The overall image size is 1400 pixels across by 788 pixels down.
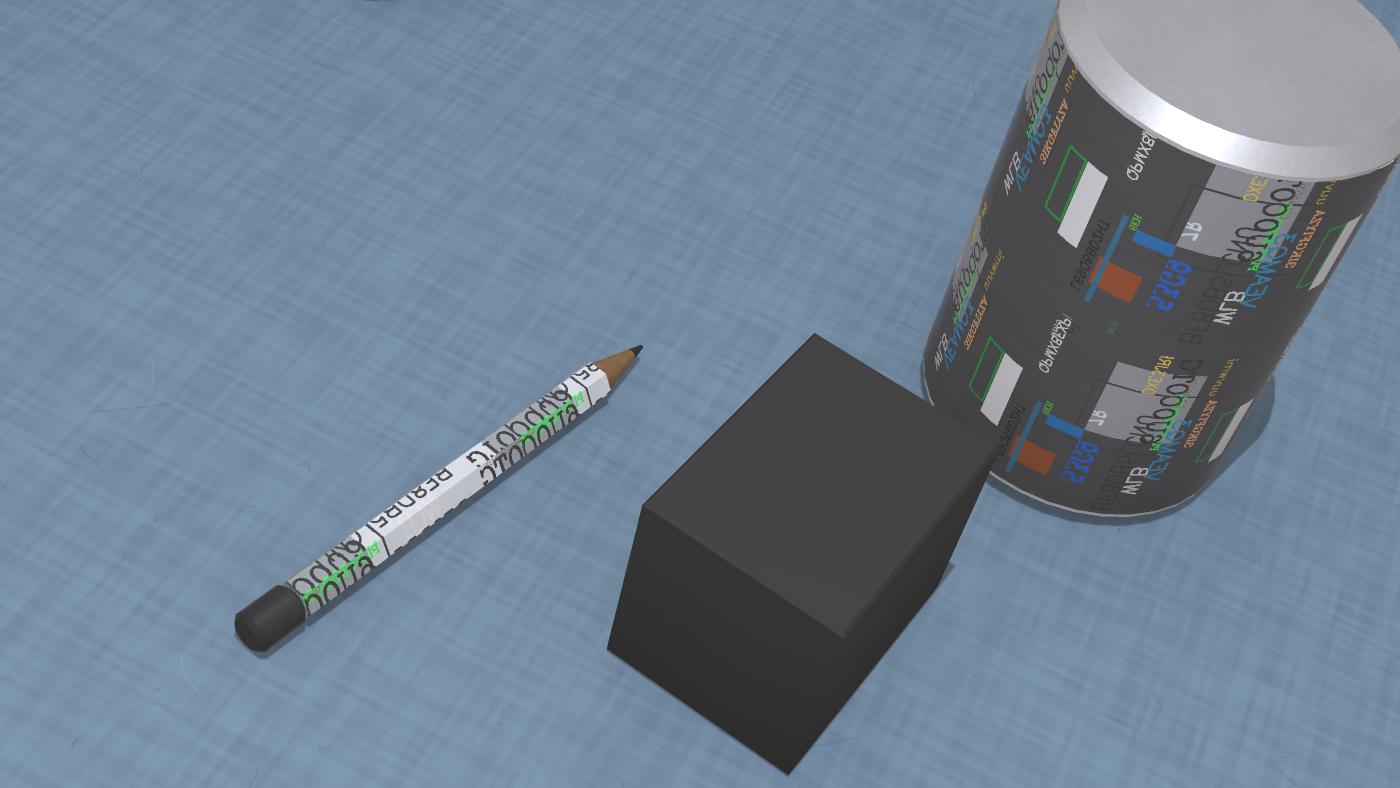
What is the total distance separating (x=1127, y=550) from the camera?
0.422m

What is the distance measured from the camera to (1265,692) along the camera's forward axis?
0.402 m

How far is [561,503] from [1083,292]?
0.386ft

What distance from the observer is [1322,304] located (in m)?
0.491

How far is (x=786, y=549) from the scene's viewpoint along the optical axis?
342 mm

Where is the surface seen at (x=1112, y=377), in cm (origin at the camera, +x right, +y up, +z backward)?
(8.6, 0.3, -39.0)

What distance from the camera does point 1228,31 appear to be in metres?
0.369

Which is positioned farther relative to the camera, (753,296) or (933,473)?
(753,296)

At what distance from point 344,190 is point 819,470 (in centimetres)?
16.0

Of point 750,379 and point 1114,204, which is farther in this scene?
point 750,379

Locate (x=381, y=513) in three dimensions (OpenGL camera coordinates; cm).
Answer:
(-6.4, -2.4, -38.1)

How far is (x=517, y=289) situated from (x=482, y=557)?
0.261ft

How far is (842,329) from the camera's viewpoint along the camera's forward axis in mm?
453

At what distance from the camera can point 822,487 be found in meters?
0.354

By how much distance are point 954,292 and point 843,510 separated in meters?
0.090

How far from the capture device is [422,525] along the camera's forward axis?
1.261 ft

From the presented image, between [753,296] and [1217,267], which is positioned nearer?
[1217,267]

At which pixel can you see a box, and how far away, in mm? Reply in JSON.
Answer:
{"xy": [796, 548], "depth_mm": 343}

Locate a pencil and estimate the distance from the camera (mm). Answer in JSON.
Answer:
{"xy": [424, 505], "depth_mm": 384}
